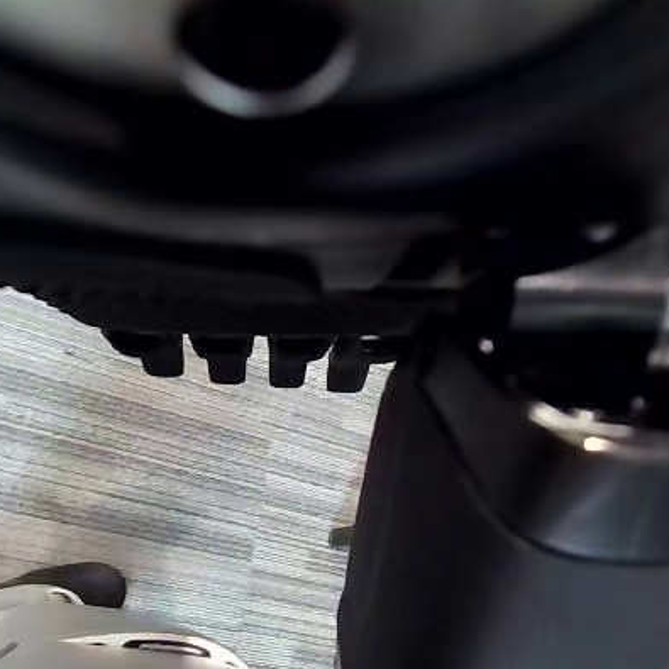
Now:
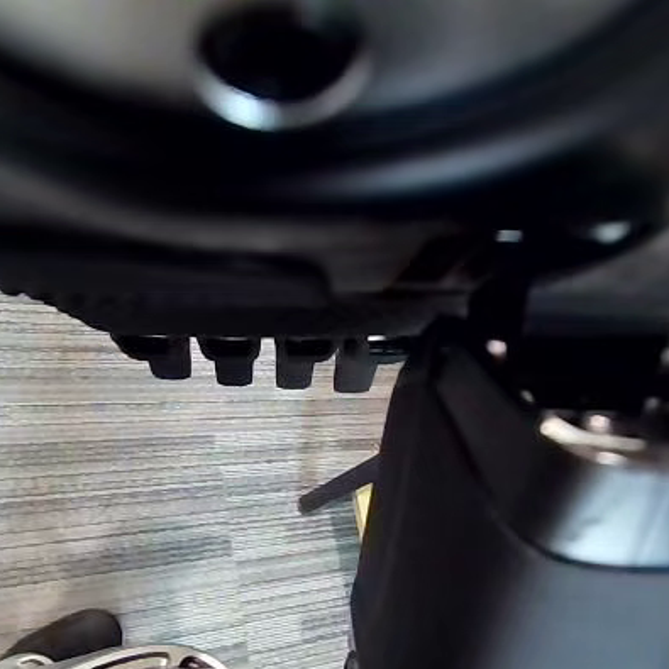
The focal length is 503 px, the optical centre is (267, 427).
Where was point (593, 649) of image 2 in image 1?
moved
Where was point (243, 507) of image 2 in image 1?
[275, 519]
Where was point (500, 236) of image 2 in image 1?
on the gripper
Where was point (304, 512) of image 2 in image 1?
[332, 544]
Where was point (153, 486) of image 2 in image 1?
[199, 470]
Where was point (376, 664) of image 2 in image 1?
on the gripper
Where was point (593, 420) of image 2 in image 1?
on the gripper
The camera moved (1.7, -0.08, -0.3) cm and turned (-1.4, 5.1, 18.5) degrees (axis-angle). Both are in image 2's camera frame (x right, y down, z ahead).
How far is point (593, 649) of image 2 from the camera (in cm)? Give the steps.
Match in image 1: it moved, so can't triangulate
Estimated depth ~ 4.3 cm
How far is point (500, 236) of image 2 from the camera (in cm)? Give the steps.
Match in image 1: it moves with the camera, so can't triangulate
Estimated depth ~ 4.8 cm
